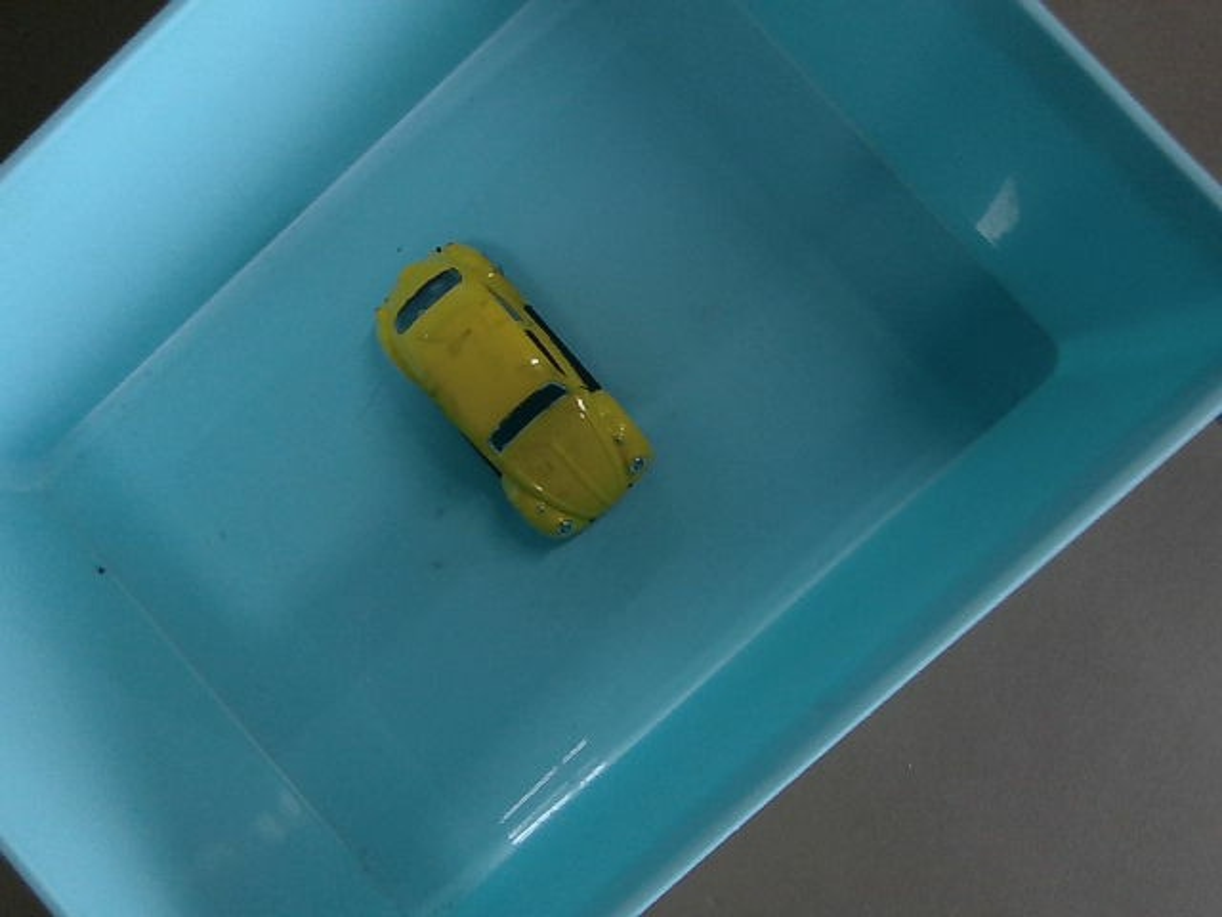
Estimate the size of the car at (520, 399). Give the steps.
True span ≈ 10.8 cm
Endpoints: (409, 265), (609, 506)
Span in the image = √((609 − 409)² + (506 − 265)²) = 313 px
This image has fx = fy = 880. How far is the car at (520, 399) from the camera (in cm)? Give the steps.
Depth = focal length × true span / span in the image = 880 × 10.8 / 313 = 30.4 cm
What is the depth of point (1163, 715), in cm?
30.3
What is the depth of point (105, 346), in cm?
30.3
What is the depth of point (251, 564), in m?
0.320
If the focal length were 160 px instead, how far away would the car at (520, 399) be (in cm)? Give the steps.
Depth = focal length × true span / span in the image = 160 × 10.8 / 313 = 5.5 cm
